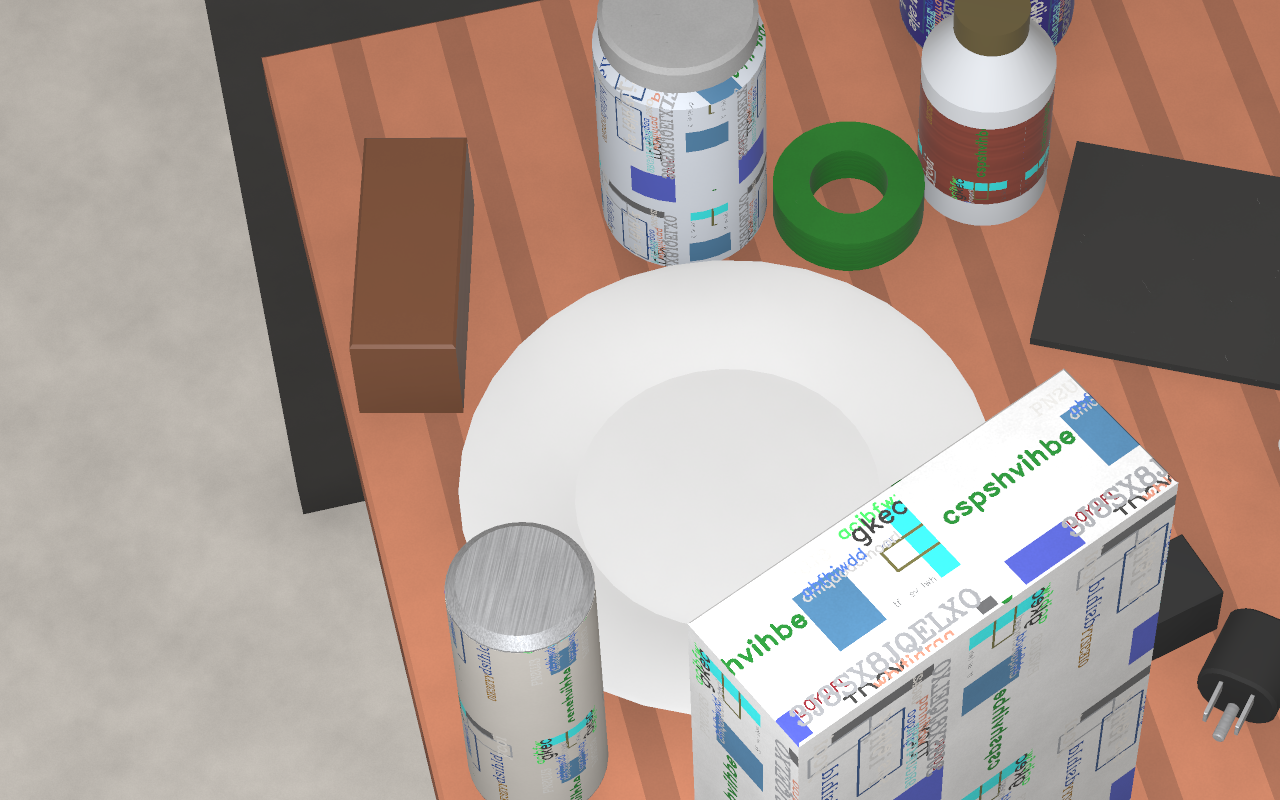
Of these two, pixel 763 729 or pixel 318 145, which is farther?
pixel 318 145

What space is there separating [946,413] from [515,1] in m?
0.653

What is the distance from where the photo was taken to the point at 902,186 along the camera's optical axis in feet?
5.420

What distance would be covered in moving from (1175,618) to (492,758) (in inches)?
10.41

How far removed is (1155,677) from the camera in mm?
1545

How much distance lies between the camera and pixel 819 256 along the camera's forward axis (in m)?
1.649

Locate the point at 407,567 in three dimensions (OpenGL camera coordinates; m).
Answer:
(-0.091, -0.065, -1.582)

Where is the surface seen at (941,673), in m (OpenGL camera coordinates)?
(0.097, -0.088, -1.300)

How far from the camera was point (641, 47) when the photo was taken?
5.095 ft

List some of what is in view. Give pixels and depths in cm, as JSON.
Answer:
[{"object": "bottle", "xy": [986, 111], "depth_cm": 160.0}, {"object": "can", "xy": [528, 664], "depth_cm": 141.7}]

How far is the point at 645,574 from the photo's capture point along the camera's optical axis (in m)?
1.572

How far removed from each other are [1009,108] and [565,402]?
211 mm

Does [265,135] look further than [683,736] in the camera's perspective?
Yes

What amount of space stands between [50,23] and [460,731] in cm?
133.4

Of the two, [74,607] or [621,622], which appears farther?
[74,607]

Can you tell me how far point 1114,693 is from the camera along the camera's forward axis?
4.636 ft

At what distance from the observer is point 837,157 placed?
1.666 metres

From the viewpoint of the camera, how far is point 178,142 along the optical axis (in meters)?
2.714
